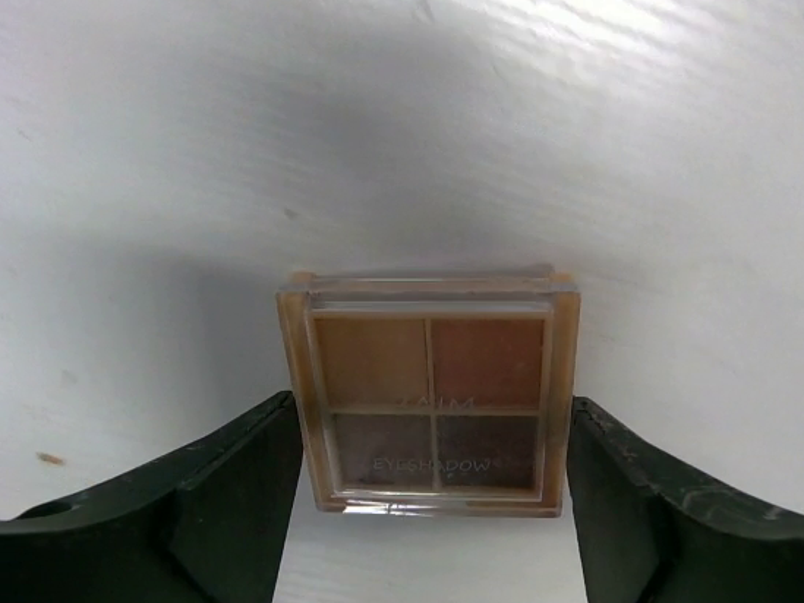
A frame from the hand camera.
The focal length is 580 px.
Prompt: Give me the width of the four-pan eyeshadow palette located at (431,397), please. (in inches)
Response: Roughly 2.5 inches

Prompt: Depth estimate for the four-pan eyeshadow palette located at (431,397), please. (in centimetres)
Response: Roughly 13.3 centimetres

